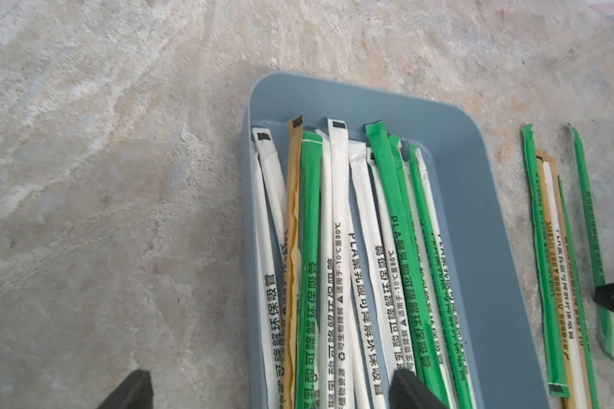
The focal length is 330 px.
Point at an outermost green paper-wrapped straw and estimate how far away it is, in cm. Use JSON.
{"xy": [550, 317], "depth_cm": 27.1}
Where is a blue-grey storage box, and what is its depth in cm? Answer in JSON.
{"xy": [435, 124], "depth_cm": 25.0}
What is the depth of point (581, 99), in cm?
40.5
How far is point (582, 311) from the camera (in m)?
0.287
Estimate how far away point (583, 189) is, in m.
0.341
